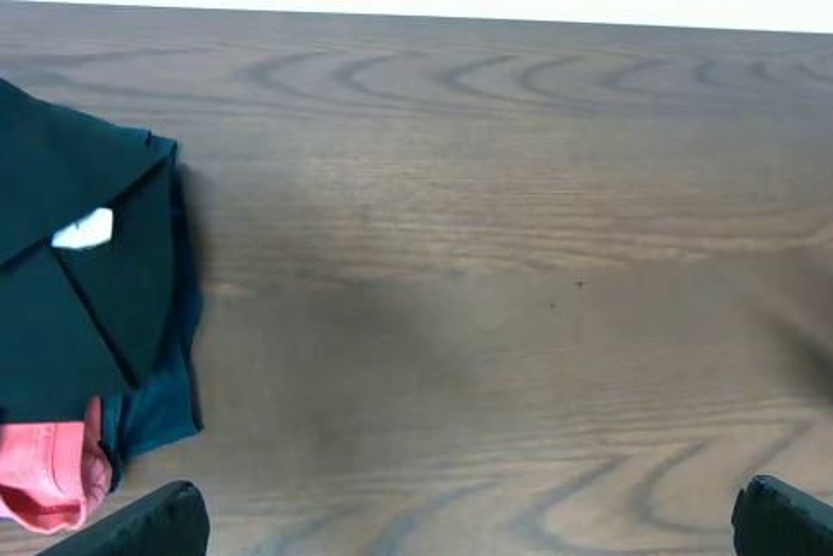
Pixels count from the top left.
From the hand's current position, the navy-blue garment at <167, 405> is to the left.
The estimated depth of the navy-blue garment at <167, 405> from the camera is 0.391m.
